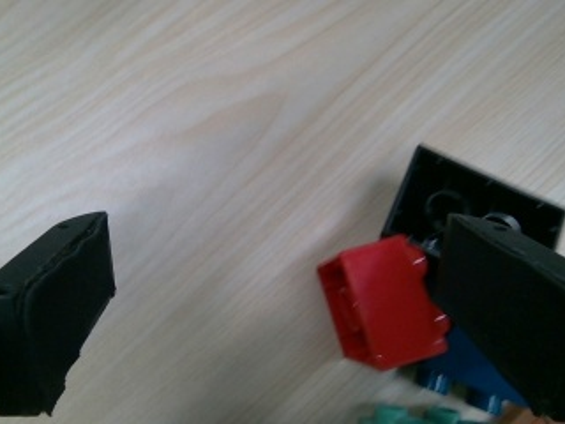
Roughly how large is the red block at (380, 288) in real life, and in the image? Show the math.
Actual size ≈ 3.1 cm
Edges: (367, 245), (404, 365)
Apparent size = √((404 − 367)² + (365 − 245)²) = 126 px
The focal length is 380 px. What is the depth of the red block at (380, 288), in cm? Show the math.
Depth = focal length × actual size ÷ apparent size = 380 × 3.1 ÷ 126 = 9.3 cm
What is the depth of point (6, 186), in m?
0.14
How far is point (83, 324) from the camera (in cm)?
8.1
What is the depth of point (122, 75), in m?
0.15
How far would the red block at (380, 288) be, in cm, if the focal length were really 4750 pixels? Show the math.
Depth = focal length × actual size ÷ apparent size = 4750 × 3.1 ÷ 126 = 116.9 cm
